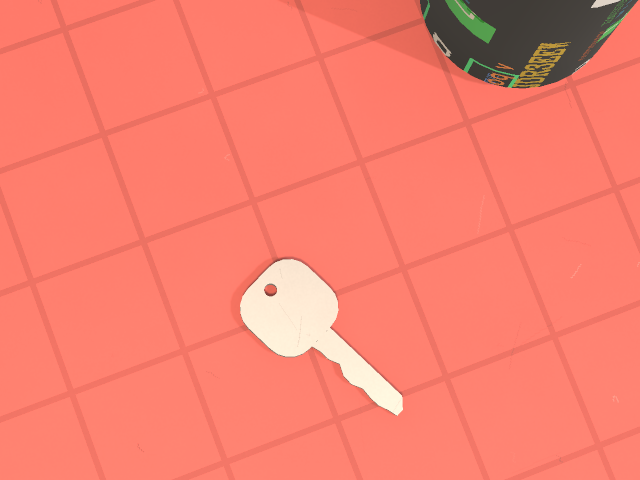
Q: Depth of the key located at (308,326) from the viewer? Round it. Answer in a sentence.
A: It's 49 centimeters away.
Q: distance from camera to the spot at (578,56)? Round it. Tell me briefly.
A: Looks like 48 centimeters.
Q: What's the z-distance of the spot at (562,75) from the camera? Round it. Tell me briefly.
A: 50 centimeters, roughly.
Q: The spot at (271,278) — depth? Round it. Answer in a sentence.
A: That's 49 centimeters.
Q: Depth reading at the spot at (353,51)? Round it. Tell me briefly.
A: 51 centimeters or so.
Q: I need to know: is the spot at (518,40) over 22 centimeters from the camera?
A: yes
